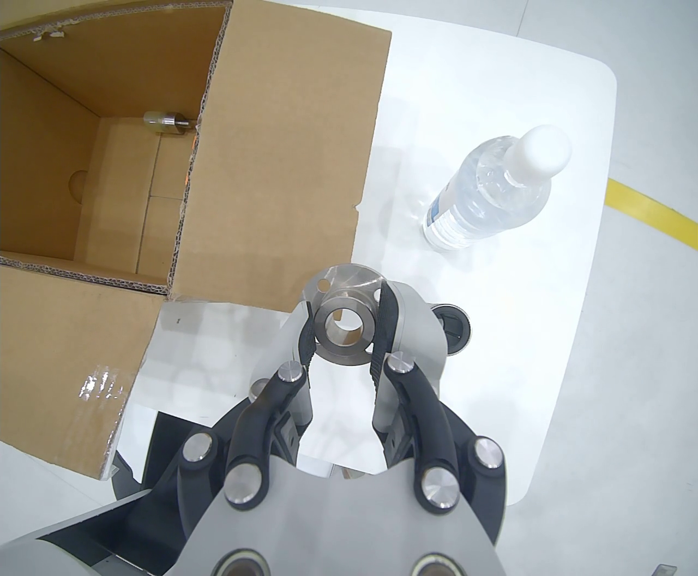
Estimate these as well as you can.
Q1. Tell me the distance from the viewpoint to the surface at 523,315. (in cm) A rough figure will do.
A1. 32

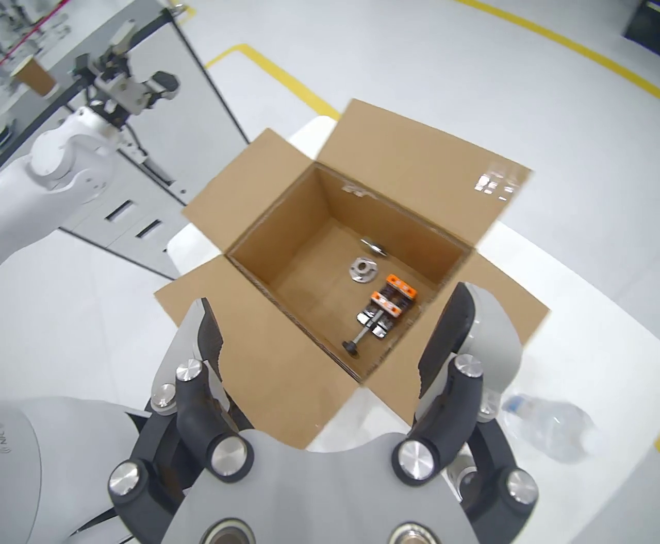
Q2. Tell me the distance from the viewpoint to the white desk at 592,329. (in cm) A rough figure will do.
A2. 39

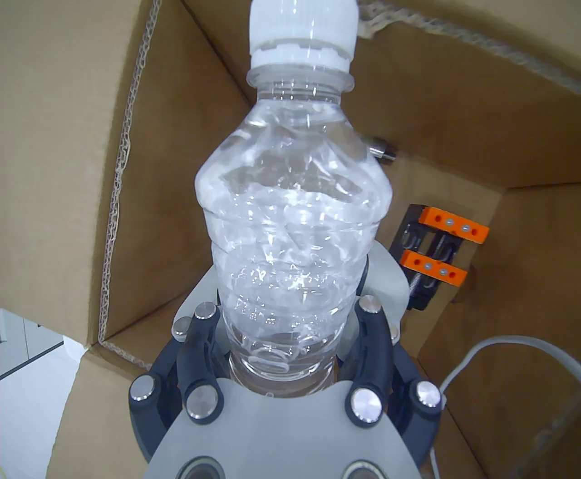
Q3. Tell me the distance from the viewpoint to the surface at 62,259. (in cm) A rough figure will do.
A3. 33

